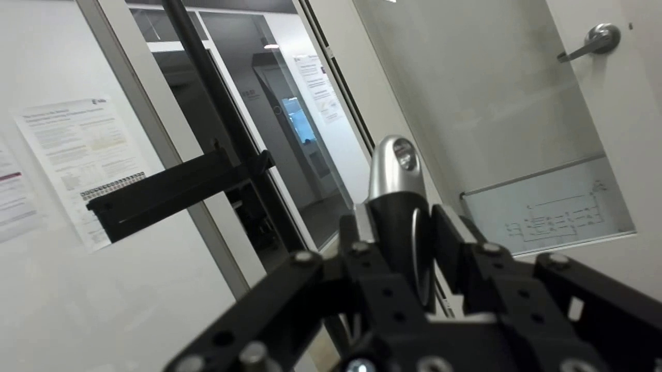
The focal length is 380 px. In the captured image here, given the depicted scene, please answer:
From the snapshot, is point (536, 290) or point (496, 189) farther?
point (496, 189)

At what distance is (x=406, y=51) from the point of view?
5.046 feet

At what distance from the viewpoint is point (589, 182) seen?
58.65 inches

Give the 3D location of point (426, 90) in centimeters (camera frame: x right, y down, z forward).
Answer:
(39.5, -39.3, 156.5)

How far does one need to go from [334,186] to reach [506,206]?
9.090 ft

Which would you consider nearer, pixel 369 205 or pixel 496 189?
pixel 369 205

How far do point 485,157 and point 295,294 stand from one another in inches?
64.54

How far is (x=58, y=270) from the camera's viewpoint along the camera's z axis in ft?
2.34

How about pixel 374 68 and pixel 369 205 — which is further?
pixel 374 68

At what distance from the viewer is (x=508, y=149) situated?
1548mm

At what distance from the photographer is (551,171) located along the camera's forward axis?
60.31 inches

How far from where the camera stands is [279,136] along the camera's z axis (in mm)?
3789

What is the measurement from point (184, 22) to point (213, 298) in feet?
2.17

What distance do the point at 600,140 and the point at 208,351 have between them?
1614mm

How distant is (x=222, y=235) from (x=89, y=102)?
1.287ft

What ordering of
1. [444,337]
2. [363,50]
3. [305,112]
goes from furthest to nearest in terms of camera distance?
[305,112] → [363,50] → [444,337]

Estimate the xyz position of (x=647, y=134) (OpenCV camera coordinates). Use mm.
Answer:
(1069, -175, 1283)

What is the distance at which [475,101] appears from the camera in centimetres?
151.3

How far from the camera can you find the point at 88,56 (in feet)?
2.62

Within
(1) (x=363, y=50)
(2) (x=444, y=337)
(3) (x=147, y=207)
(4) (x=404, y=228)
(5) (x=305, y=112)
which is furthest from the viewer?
(5) (x=305, y=112)

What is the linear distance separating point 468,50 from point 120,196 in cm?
132.3

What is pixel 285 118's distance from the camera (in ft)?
12.63

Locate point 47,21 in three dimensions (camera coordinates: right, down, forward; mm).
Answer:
(-560, -325, 752)
